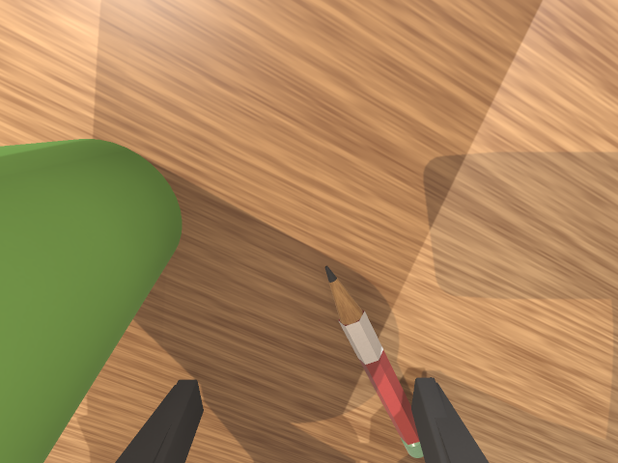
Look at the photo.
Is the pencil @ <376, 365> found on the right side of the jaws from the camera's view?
yes

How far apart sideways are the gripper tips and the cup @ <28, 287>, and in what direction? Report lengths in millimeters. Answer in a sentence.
Seen from the wrist camera, the cup @ <28, 287> is offset from the fingertips by 36 millimeters left.

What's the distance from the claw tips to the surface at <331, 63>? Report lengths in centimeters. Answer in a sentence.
The separation between the fingertips and the surface at <331, 63> measures 11 centimeters.

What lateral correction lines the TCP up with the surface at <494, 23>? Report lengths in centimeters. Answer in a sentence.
Taken left-right from the claw, the surface at <494, 23> is located 5 centimeters right.

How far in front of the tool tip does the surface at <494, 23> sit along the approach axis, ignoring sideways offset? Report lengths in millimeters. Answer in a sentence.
The fingertips would come level with the surface at <494, 23> after a forward move of 8 millimeters.

